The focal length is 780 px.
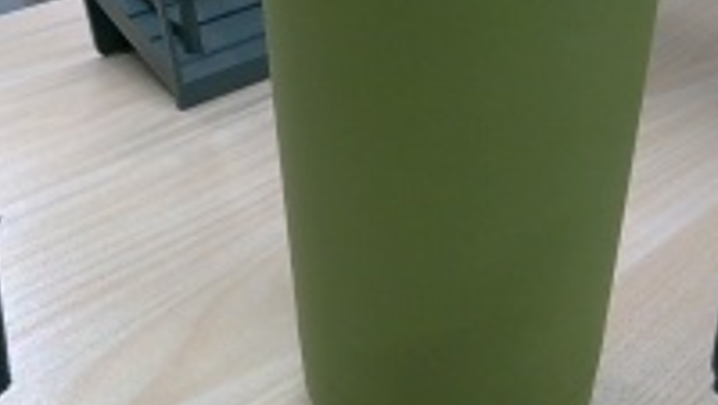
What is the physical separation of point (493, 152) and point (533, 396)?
0.061 m

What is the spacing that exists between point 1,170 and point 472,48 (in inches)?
9.97

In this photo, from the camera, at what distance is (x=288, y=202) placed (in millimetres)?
160

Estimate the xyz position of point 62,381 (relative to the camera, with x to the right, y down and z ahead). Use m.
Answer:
(-0.082, 0.049, 0.210)

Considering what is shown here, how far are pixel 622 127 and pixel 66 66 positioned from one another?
337mm

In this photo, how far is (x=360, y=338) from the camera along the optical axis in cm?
15.9

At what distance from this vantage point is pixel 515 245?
0.457 feet

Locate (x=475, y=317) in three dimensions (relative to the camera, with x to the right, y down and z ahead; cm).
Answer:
(2.1, 2.1, 14.7)

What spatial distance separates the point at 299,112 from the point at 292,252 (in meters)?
0.041

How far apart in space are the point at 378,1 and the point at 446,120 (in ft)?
0.072

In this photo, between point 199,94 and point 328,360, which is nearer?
point 328,360

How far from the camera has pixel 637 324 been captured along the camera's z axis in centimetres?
22.4

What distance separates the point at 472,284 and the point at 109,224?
17.1 cm

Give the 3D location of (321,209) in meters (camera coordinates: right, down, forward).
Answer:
(-0.007, 0.001, 0.146)

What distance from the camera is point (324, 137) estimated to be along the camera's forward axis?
135mm

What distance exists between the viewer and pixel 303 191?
0.148 m

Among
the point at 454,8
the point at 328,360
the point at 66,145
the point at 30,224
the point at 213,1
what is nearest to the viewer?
the point at 454,8

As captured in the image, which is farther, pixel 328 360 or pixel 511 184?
pixel 328 360

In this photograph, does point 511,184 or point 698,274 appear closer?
point 511,184

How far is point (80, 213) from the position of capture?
28.1 cm

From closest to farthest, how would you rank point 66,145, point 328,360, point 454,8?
point 454,8
point 328,360
point 66,145

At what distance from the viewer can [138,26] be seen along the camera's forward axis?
1.172ft

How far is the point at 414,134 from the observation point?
0.417 feet
